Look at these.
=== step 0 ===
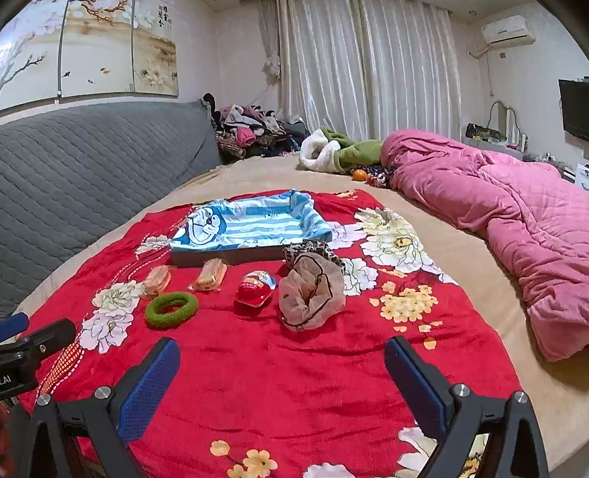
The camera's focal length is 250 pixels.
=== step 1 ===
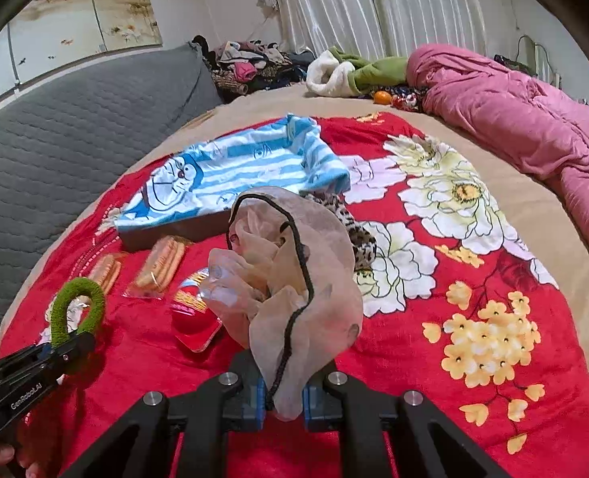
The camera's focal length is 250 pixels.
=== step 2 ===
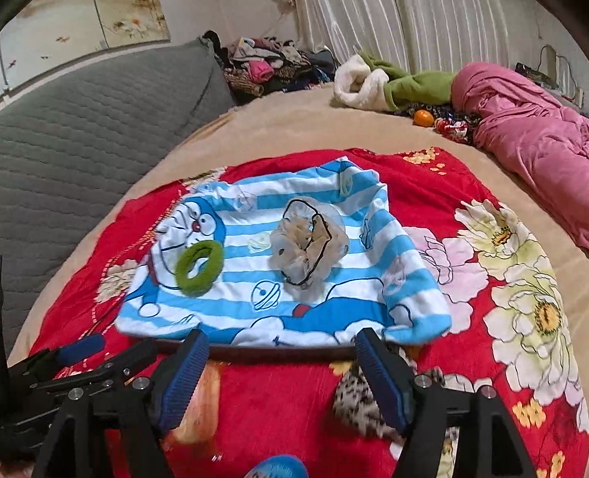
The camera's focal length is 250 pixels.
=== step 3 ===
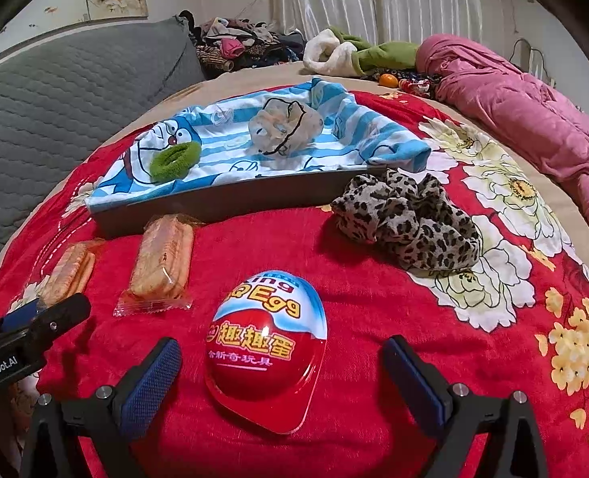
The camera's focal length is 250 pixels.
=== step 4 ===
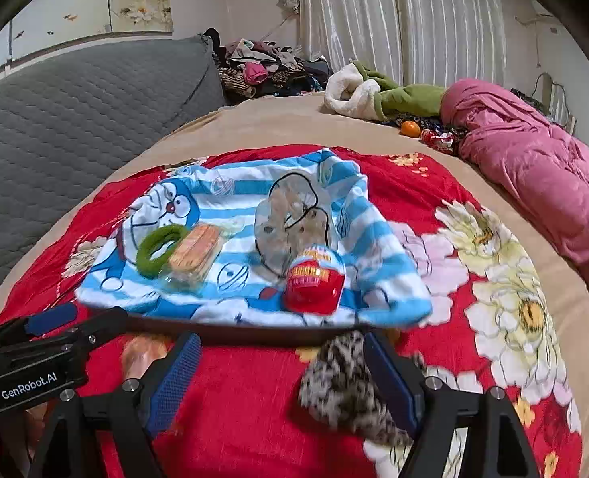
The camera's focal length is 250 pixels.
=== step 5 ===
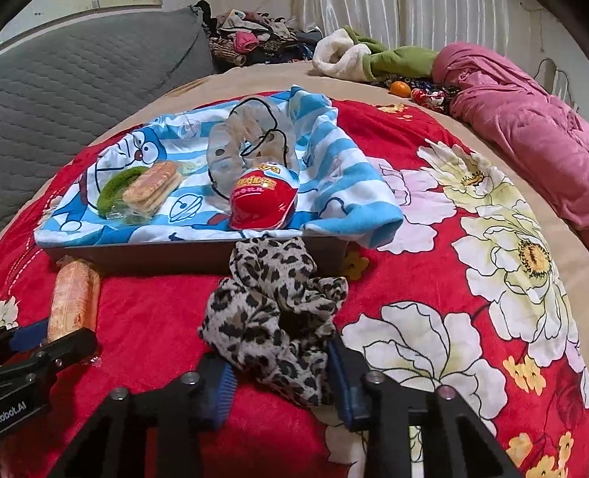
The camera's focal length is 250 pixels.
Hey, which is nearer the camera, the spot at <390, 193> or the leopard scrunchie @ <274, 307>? the leopard scrunchie @ <274, 307>
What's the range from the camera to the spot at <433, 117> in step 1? about 21.7 inches
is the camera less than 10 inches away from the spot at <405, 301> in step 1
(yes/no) yes
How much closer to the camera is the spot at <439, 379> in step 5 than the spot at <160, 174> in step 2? 23.1 inches
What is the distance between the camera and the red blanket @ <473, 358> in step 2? about 6.1 inches
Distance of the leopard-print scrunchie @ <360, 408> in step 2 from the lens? about 4.9 inches
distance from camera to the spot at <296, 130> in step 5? about 11.3 inches
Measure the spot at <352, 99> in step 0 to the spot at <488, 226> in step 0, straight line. about 95.8 inches
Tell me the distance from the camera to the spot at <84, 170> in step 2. about 22.0 inches
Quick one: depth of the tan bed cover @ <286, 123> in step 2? about 30.7 inches
